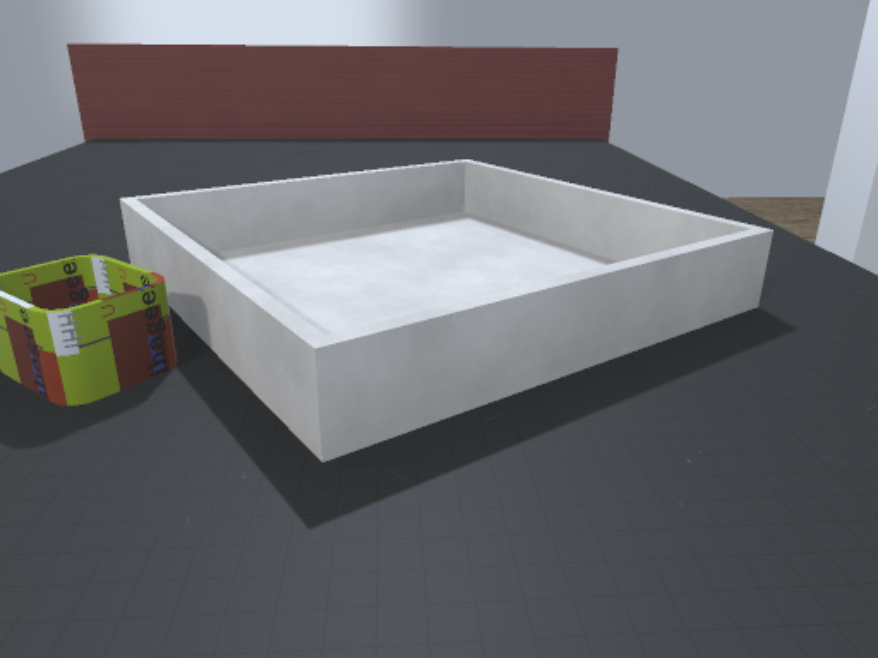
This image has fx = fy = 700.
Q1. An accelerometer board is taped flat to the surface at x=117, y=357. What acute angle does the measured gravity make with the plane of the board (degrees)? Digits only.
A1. 0

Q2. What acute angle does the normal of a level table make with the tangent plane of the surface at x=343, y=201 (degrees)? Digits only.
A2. 0

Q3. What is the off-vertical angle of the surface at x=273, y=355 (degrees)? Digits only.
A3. 0

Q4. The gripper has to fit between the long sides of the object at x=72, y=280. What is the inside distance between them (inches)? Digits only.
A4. 2

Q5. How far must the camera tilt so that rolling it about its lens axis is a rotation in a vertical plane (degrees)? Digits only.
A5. 23

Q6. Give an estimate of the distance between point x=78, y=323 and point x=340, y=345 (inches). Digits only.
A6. 4

